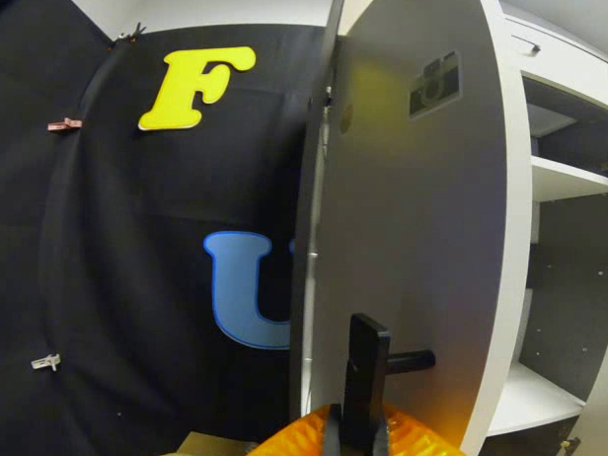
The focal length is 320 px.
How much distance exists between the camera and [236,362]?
0.498 metres

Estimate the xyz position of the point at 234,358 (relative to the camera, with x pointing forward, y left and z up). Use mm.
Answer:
(498, 129, -253)

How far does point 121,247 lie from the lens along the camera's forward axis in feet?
1.746

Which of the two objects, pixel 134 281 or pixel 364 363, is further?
pixel 134 281

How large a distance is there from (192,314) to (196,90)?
0.468 m

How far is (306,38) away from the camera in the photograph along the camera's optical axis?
0.534 metres

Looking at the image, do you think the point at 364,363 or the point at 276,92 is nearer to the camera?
the point at 364,363

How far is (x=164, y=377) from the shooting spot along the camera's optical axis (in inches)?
19.96

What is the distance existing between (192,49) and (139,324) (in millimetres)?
634

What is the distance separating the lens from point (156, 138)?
0.541 m

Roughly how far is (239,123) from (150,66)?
1.040 ft

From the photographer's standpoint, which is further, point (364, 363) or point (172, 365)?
point (172, 365)

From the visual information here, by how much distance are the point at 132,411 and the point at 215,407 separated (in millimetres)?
228

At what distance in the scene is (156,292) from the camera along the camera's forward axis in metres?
0.517

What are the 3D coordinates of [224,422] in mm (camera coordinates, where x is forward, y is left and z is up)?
(493, 173, -419)

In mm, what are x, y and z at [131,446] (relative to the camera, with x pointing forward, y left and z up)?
(505, 457, -570)

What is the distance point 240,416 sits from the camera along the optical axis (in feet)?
1.615

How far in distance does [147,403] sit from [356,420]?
636mm

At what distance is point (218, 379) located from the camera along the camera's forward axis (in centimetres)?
49.7

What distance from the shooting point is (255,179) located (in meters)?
0.515

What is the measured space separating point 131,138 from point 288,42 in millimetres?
371
